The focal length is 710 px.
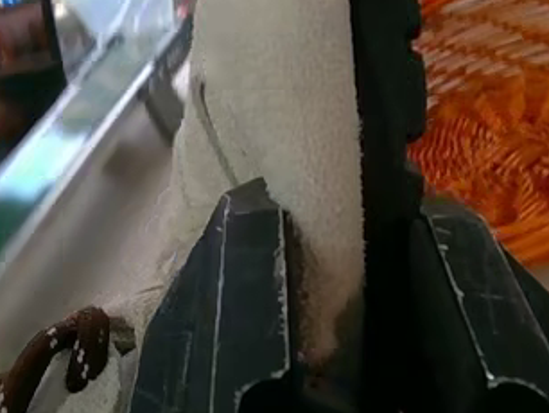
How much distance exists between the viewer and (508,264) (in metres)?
0.072

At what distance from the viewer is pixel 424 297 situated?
7.1 cm

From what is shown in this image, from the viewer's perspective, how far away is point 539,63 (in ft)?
1.408

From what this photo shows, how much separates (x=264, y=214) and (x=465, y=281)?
0.022m

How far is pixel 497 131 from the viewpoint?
42.4 centimetres

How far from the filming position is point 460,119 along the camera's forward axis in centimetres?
44.1

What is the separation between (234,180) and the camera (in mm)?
97

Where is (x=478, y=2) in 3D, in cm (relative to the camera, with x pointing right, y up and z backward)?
(12.1, 12.1, -41.2)

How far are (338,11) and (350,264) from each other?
30 millimetres

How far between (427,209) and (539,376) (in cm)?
2.4

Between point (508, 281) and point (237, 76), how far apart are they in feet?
0.135

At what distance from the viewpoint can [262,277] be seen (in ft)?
0.220

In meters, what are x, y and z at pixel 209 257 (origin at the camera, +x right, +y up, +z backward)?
(-0.007, -0.005, -0.072)

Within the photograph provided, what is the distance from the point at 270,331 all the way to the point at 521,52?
0.411m

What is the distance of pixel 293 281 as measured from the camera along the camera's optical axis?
0.223 ft

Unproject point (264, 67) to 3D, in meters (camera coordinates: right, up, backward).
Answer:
(-0.001, 0.016, -0.083)

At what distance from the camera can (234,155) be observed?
0.312 ft
